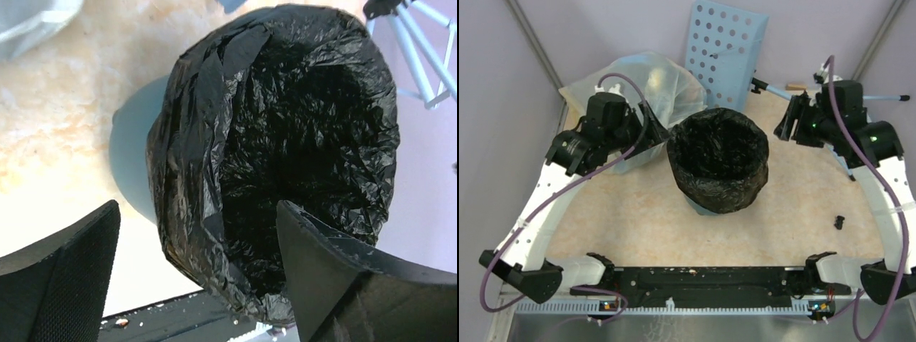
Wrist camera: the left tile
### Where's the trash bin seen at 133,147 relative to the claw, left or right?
Left

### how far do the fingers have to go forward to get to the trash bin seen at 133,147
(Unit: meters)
About 0.235 m

